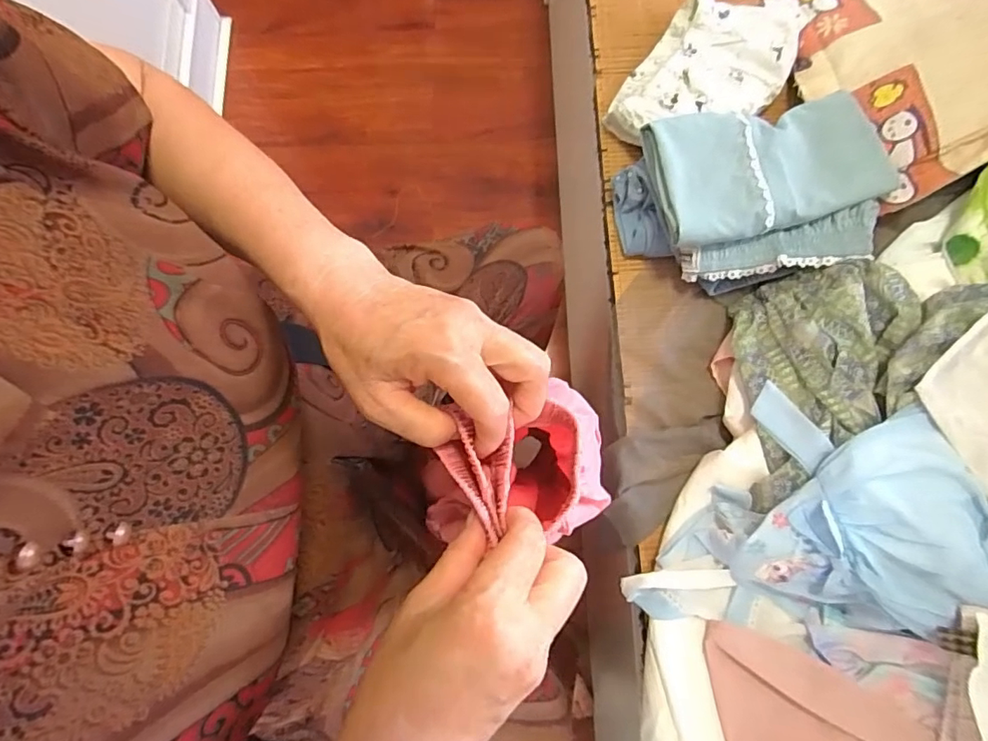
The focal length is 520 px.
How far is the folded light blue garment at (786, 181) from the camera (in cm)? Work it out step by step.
Opposite edges: (652, 189), (883, 144)
Physical span ~ 28.0 cm
Apparent span = sqrt((883 - 652)**2 + (189 - 144)**2) = 235 px
Depth = focal length * physical span / apparent span = 520 * 28.0 / 235 = 62.0 cm
